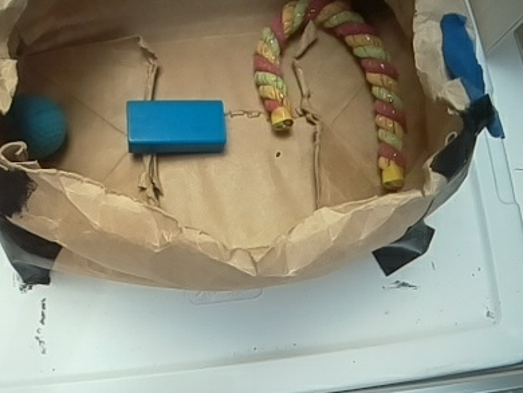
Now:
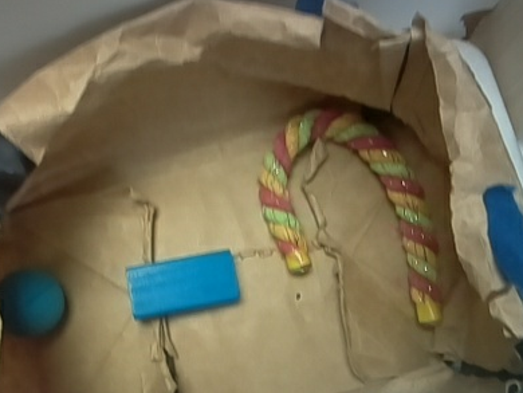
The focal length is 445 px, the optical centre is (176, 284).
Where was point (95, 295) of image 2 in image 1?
[94, 134]
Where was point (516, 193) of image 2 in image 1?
[467, 26]
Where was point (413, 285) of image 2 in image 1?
[381, 154]
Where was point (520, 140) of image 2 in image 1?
[488, 59]
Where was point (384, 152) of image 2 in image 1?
[367, 37]
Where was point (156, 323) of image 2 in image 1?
[147, 159]
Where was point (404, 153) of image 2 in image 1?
[384, 40]
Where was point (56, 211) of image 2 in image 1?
[69, 58]
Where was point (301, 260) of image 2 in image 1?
[284, 116]
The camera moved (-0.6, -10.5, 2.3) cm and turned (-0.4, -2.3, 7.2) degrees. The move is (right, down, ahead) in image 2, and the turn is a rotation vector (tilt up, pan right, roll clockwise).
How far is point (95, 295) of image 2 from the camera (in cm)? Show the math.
Same point in image 1: (94, 134)
Lens distortion: small
Without the rotation = (94, 134) rotated by (0.4, 2.3, -7.2) degrees = (94, 142)
Disparity in y = 142 - 295 = -153 px
Pixels from centre = 142 - 284 = -142 px
Depth = (focal length * move down - pixels from centre * move ahead) / disparity = (445 * (-10.5) - (-142) * 2.3) / (-153) = (-4672.5 - (-326.6)) / (-153) = -4345.9 / (-153) = 28.4 cm
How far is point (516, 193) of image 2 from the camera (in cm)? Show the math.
Same point in image 1: (467, 26)
Lens distortion: too large to triangulate
Depth by eye ≈ 16.2 cm
